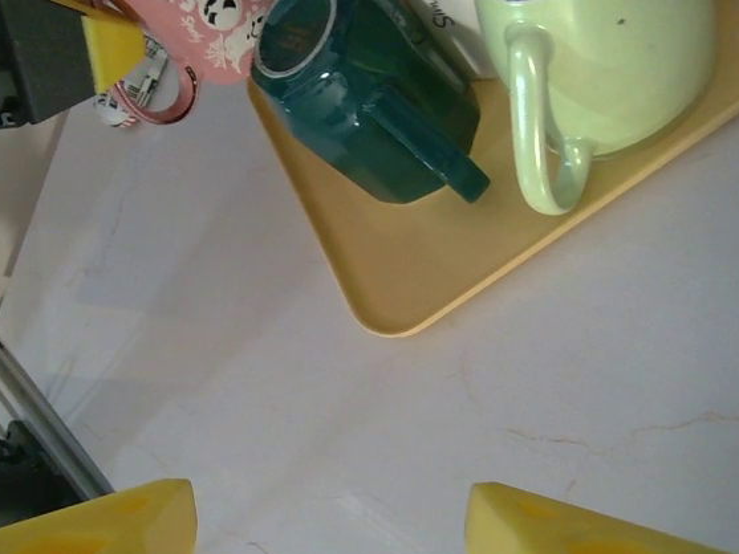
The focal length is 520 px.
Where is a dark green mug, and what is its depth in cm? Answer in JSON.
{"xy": [362, 85], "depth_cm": 22.5}
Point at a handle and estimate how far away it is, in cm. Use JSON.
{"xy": [531, 47], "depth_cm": 18.0}
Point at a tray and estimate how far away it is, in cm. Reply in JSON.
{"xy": [407, 264], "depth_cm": 30.3}
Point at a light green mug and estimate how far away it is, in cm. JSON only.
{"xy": [599, 73], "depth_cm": 19.0}
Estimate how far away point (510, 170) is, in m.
0.27
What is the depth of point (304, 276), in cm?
35.4
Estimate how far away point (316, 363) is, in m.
0.34
